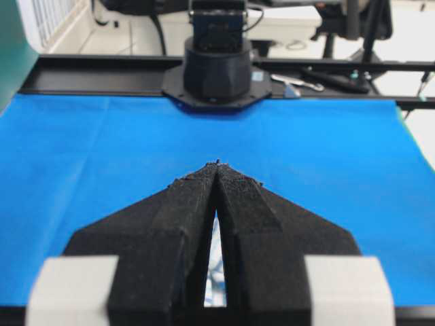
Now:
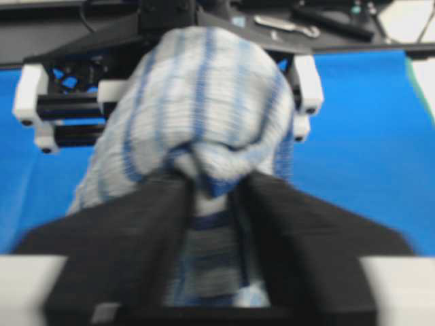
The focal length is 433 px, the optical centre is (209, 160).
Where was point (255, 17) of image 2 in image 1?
[272, 75]
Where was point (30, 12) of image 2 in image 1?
[88, 60]
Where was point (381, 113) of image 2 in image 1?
[373, 140]
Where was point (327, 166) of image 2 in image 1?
[327, 169]
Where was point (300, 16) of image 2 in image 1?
[308, 77]
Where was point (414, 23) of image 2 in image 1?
[403, 86]
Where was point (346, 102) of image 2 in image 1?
[345, 131]
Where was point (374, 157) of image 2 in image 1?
[366, 167]
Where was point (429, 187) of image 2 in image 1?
[411, 189]
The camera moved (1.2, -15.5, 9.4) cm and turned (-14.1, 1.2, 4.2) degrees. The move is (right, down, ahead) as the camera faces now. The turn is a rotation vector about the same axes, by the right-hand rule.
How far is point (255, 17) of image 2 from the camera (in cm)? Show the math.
Same point in image 1: (272, 75)
Lens distortion: small
With the camera's turn undone = (272, 75) rotated by (14.1, -1.2, -4.2) degrees = (257, -48)
Disparity in y = -48 - 17 = -65 px
Pixels from centre = -48 - 160 = -208 px
Depth = (focal length * move down - pixels from centre * move ahead) / disparity = (433 * (-15.5) - (-208) * 9.4) / (-65) = (-6711.5 - (-1955.2)) / (-65) = -4756.3 / (-65) = 73.2 cm
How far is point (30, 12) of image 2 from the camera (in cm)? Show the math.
Same point in image 1: (88, 60)
Lens distortion: small
With the camera's turn undone = (88, 60) rotated by (14.1, -1.2, -4.2) degrees = (55, -52)
Disparity in y = -52 - 12 = -64 px
Pixels from centre = -52 - 160 = -212 px
Depth = (focal length * move down - pixels from centre * move ahead) / disparity = (433 * (-15.5) - (-212) * 9.4) / (-64) = (-6711.5 - (-1992.8)) / (-64) = -4718.7 / (-64) = 73.7 cm
